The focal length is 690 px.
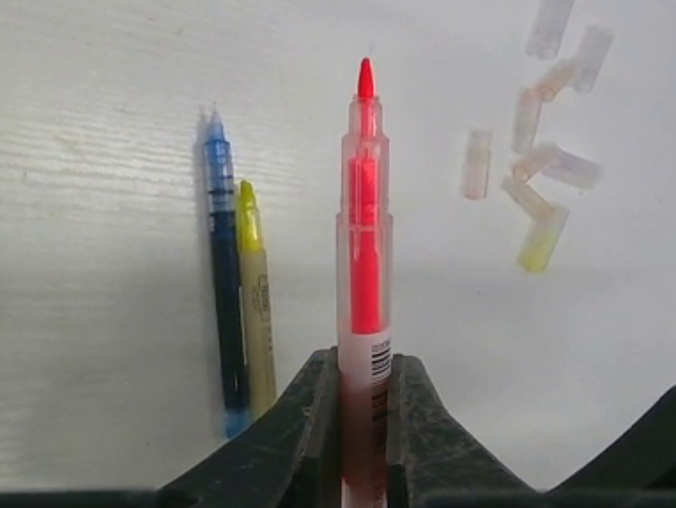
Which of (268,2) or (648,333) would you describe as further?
(648,333)

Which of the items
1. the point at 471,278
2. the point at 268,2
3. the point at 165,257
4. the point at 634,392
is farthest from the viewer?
the point at 634,392

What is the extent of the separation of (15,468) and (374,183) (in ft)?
0.527

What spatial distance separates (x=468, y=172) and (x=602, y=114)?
4.84 inches

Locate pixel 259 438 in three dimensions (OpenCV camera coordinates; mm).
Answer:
(-11, 26, 97)

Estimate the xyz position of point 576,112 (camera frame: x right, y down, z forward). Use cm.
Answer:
(13.5, -8.0, 38.7)

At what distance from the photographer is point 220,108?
0.847 ft

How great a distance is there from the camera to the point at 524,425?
1.212 ft

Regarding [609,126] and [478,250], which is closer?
[478,250]

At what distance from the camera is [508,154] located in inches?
13.90

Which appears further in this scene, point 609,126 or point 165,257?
point 609,126

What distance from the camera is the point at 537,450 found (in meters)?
0.377

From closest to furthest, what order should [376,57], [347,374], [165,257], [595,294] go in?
[347,374]
[165,257]
[376,57]
[595,294]

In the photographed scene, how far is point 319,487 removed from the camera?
0.306 ft

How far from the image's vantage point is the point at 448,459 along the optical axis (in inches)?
3.41

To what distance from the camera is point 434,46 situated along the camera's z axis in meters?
0.320

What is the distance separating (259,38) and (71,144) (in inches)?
3.21

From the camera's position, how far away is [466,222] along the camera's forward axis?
1.104 ft

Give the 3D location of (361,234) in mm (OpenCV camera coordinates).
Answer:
(5, -3, 128)

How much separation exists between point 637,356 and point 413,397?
1.236ft

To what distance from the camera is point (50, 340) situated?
0.739 ft

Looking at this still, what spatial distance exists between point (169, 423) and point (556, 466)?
0.797ft

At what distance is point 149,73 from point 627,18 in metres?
0.306
